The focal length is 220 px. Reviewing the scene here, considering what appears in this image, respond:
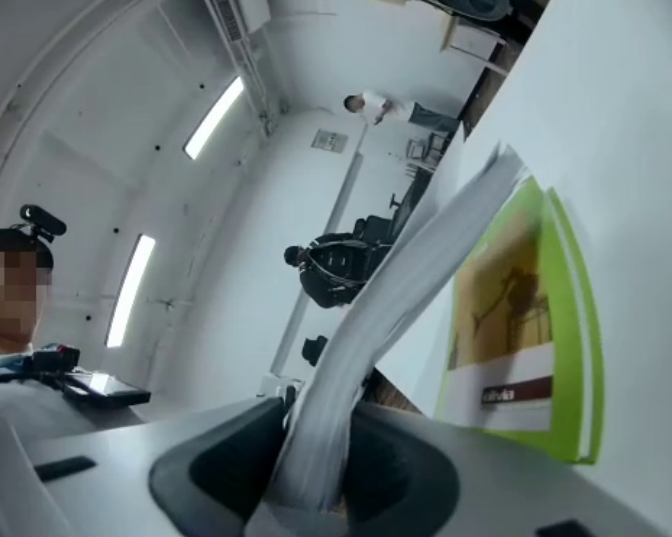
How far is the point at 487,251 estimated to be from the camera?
244mm

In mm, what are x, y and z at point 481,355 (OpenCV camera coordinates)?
(143, 79, 186)

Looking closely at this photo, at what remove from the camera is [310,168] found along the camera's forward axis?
11.200ft

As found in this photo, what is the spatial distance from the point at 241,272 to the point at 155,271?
1208 millimetres

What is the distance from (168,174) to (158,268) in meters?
1.23

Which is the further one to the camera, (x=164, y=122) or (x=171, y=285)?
(x=171, y=285)

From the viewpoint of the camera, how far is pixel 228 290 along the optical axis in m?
2.98

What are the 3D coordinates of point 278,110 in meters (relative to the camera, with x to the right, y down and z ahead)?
(-0.958, -2.949, 3.546)

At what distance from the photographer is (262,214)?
323.5 cm

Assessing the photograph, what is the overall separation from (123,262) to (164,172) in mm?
1182

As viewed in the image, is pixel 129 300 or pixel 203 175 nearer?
pixel 129 300

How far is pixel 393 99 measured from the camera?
8.174 ft

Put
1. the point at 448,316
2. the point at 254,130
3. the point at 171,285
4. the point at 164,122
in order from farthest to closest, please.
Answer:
the point at 254,130, the point at 171,285, the point at 164,122, the point at 448,316

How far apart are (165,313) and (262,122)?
331.2 centimetres

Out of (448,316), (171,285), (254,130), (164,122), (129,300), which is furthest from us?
(254,130)

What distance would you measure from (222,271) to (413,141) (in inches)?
146.81

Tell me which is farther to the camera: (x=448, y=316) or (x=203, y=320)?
(x=203, y=320)

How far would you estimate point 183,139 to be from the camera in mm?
2163

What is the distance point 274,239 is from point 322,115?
8.340ft

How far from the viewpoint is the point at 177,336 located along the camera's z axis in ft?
9.17

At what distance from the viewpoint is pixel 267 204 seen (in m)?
3.27

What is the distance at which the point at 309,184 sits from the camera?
335.4 cm

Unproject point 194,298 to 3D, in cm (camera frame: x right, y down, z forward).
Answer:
(-218.2, 44.1, 293.5)
